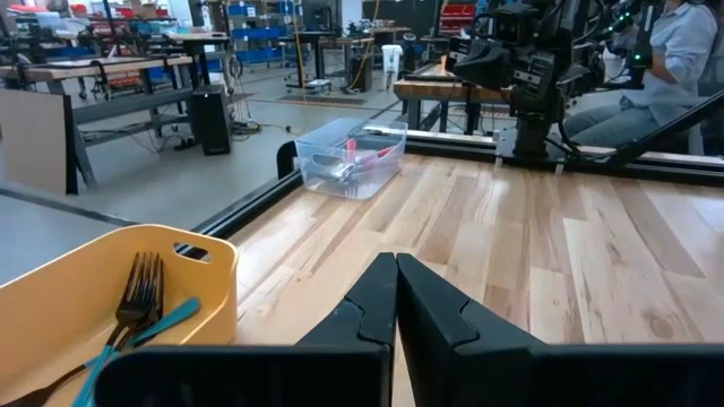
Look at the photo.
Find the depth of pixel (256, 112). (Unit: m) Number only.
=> 4.87
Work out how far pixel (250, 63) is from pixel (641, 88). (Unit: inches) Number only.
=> 206
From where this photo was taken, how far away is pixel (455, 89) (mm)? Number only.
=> 1670
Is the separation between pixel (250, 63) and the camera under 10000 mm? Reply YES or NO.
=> YES.
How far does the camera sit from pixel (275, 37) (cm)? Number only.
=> 538
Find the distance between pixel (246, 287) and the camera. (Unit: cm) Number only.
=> 39
